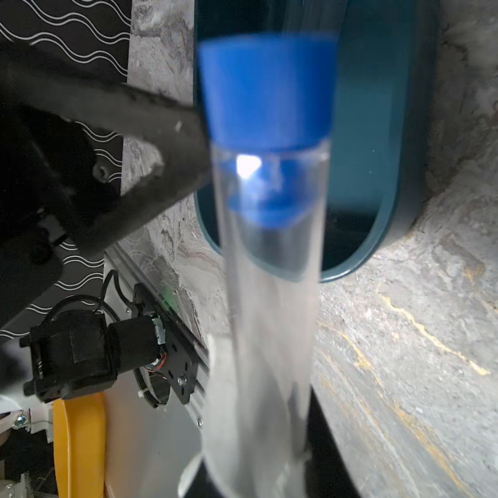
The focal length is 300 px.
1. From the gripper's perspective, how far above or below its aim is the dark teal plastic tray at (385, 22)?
11.1 cm up
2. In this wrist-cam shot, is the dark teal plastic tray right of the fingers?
Yes
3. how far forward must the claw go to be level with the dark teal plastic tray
15.7 cm
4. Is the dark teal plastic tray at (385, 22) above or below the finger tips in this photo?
Above
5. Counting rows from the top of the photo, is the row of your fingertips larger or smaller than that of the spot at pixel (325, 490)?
Smaller
